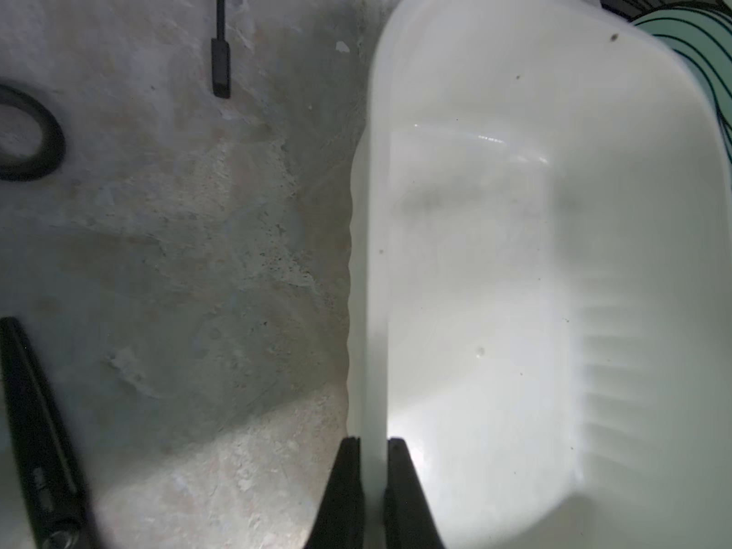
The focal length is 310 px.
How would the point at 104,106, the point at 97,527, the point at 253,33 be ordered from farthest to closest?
the point at 253,33, the point at 104,106, the point at 97,527

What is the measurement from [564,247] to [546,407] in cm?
9.3

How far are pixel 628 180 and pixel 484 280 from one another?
0.319ft

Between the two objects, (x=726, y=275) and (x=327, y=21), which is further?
(x=327, y=21)

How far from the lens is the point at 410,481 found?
0.073 metres

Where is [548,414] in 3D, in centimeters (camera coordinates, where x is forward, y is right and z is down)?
(18.4, 11.1, 8.0)

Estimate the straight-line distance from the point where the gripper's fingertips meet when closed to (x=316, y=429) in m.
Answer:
0.066

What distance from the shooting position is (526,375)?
0.181m

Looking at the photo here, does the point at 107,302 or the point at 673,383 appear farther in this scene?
the point at 673,383

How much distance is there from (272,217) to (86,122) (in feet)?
0.274

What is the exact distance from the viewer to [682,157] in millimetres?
155

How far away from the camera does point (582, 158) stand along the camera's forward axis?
0.182 m

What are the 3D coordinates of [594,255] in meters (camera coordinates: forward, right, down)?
(0.186, 0.141, -0.011)

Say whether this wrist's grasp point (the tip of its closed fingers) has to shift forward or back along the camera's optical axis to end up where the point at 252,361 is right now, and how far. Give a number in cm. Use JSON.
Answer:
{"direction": "forward", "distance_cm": 5.2}

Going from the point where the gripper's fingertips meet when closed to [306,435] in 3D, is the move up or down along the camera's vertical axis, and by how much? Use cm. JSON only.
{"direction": "down", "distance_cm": 2.1}

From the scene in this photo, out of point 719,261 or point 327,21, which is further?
point 327,21

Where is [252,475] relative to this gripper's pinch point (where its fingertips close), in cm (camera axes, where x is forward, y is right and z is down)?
(4.5, -5.3, 3.3)

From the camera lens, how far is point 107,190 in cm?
13.5

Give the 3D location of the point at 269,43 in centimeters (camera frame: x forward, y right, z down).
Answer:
(17.2, -5.3, -11.9)

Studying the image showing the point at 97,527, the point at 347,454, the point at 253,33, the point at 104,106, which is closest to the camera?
the point at 347,454

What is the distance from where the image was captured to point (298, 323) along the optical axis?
15.6 centimetres

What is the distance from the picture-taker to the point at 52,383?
0.120 metres

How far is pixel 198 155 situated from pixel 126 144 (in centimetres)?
2.8

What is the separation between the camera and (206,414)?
0.447 ft

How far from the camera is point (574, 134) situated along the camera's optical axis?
0.572 feet

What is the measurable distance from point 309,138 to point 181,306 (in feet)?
0.339

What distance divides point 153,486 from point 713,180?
0.287 meters
